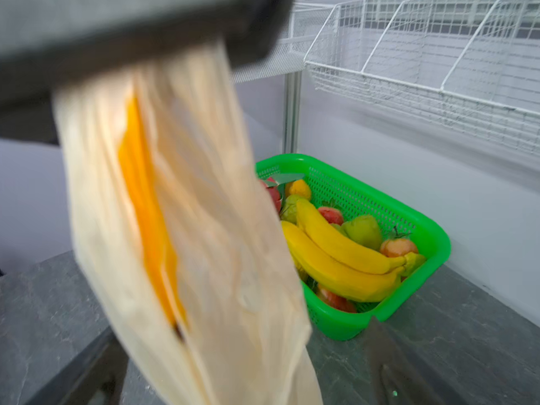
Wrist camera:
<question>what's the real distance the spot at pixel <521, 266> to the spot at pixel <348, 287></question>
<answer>Looks like 11.8 inches.</answer>
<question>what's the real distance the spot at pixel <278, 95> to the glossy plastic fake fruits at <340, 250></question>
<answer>Looks like 18.5 inches.</answer>
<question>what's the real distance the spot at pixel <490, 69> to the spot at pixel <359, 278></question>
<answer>Looks like 13.1 inches.</answer>
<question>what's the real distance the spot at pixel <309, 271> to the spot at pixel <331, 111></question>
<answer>Looks like 16.1 inches.</answer>
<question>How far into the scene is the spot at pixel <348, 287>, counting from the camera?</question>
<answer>It's 15.4 inches away.</answer>
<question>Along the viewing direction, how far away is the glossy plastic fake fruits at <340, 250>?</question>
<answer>Its depth is about 16.4 inches.</answer>
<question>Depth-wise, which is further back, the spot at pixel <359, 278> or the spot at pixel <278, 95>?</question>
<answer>The spot at pixel <278, 95> is deeper.</answer>
